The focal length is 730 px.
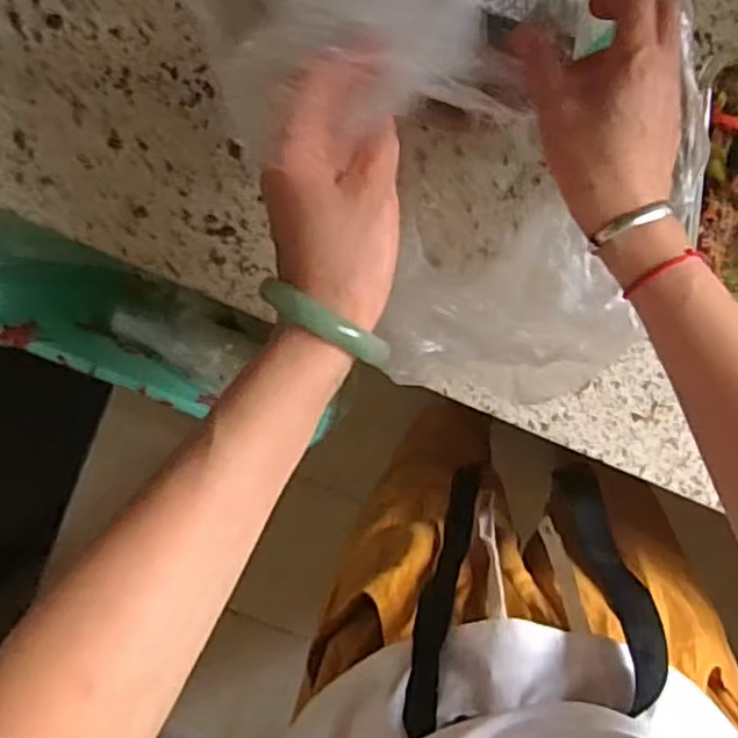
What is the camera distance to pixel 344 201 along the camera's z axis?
32.1 centimetres

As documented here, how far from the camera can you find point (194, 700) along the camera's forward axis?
141.0 cm

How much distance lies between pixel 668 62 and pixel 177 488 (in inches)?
11.87

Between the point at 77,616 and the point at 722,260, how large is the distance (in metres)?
0.40

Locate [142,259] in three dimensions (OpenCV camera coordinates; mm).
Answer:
(-141, -76, 518)

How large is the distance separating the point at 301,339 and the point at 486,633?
0.23m

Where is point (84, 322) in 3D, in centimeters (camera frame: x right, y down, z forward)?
(-21.3, -4.2, 63.4)

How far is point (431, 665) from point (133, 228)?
1.091 ft

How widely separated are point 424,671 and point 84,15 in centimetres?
44.8

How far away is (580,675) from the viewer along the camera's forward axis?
16.44 inches

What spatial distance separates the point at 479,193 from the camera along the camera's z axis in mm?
472

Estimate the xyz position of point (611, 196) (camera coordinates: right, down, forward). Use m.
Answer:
(0.117, -0.083, 0.323)

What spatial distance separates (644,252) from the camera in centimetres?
31.6

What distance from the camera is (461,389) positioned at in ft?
1.66

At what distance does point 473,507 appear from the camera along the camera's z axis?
60.6 cm

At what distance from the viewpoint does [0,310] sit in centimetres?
61.0

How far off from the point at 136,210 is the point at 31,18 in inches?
5.14

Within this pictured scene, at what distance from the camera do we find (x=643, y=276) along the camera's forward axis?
0.32 meters
